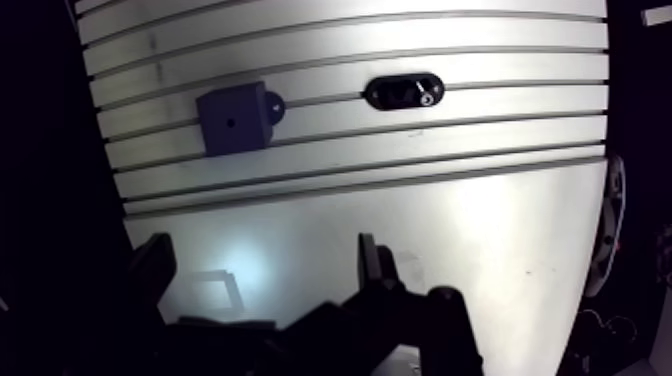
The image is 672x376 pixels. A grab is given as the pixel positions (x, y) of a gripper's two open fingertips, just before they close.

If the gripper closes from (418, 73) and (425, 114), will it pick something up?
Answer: Yes

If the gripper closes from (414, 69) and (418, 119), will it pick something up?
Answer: Yes

